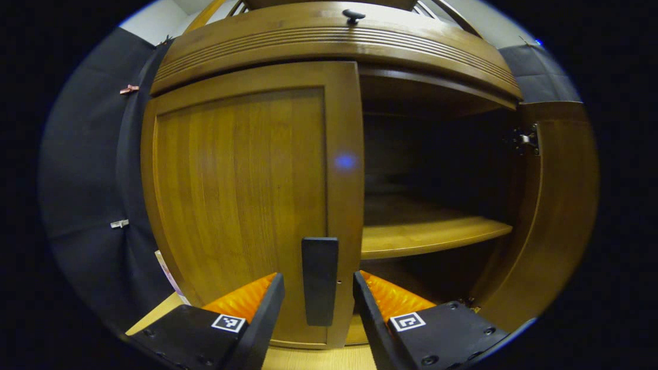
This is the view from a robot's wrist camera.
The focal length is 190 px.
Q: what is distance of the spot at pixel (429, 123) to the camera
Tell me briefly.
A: Close to 46.7cm.
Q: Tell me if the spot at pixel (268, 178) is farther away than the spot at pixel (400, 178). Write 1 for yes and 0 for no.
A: 0
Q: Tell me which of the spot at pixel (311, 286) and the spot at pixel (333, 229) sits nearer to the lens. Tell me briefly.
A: Looks like the spot at pixel (311, 286).
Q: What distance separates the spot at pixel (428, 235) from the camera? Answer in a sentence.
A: The camera is 21.8cm from the spot at pixel (428, 235).
